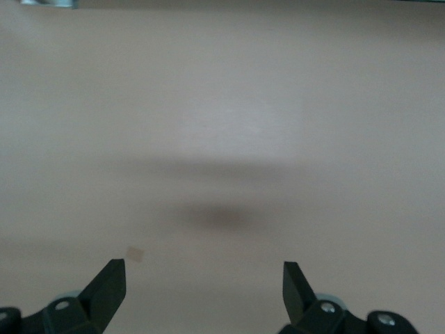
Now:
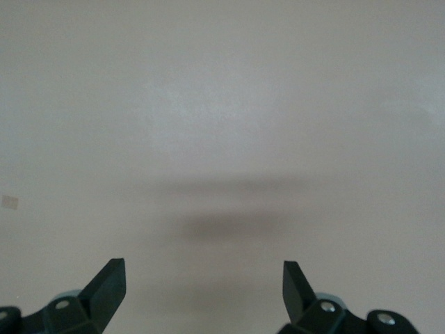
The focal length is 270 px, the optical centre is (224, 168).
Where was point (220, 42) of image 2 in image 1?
[384, 100]
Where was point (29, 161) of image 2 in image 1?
[160, 213]
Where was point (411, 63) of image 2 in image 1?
out of view
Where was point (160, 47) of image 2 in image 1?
[317, 101]
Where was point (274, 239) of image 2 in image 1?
[420, 322]
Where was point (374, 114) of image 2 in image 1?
out of view
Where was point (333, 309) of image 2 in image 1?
on the gripper
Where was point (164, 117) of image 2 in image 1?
[312, 178]
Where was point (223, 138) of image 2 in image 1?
[375, 206]
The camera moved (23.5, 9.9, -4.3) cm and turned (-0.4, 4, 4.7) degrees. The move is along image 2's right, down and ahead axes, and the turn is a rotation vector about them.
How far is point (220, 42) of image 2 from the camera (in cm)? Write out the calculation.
Match in image 1: (384, 100)
Lens distortion: small
Corrected for the turn = (384, 100) rotated by (0.4, -4, -4.7) degrees = (354, 89)
Disparity in x = 354 - 220 = 134 px
Pixels from centre = 354 - 224 = 130 px
Depth = (focal length · move right - pixels from centre · move ahead) / disparity = (270 · 23.5 - 130 · (-4.3)) / 134 = (6345 - (-559)) / 134 = 6904 / 134 = 51.5 cm
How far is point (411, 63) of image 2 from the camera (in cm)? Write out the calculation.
Match in image 1: out of view, so can't triangulate
Depth ≈ 52.5 cm
